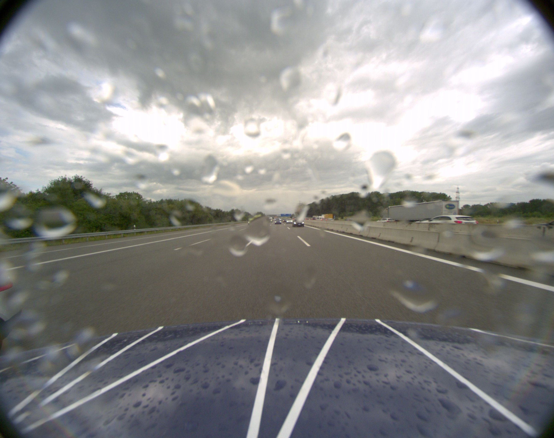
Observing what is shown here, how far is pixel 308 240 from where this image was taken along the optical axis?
1409 cm

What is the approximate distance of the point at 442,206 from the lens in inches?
1139

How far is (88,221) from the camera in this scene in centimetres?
2756

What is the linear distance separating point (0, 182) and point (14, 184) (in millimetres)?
2768

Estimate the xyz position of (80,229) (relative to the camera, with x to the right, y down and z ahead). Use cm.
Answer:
(-2640, 106, 2605)

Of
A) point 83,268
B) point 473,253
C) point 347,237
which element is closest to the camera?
point 473,253

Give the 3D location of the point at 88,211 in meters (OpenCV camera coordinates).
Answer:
(-28.37, -1.47, 29.07)

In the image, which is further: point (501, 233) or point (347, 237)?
point (347, 237)

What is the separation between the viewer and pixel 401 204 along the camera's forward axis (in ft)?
127

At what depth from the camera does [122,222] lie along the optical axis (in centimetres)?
3297

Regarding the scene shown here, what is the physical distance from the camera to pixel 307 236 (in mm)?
16934

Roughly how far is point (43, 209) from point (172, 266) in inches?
1140

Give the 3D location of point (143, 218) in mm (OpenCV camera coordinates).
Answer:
(-26500, -441, 38296)

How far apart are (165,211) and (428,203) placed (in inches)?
2203

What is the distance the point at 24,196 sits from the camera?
3222 cm

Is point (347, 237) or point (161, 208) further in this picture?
point (161, 208)

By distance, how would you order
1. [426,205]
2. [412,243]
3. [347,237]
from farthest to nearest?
[426,205], [347,237], [412,243]

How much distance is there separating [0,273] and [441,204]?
127 ft

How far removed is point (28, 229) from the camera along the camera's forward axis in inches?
823

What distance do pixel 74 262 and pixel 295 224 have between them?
30.3 meters

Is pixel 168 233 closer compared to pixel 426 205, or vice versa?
pixel 168 233

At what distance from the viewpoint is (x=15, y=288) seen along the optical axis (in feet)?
7.53

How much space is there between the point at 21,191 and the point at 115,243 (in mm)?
33834
